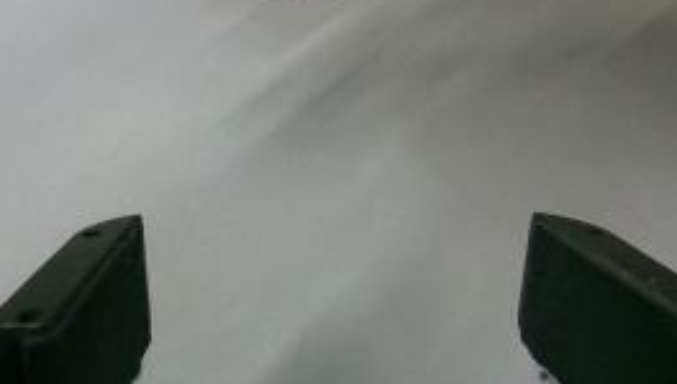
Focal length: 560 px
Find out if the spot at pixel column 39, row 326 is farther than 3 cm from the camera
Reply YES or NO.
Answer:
YES
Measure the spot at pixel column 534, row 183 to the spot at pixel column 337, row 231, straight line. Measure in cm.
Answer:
6.3 cm
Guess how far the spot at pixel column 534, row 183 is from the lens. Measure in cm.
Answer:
17.7 cm
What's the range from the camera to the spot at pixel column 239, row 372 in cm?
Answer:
14.6 cm
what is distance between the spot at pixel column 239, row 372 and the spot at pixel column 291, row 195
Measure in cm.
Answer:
5.7 cm
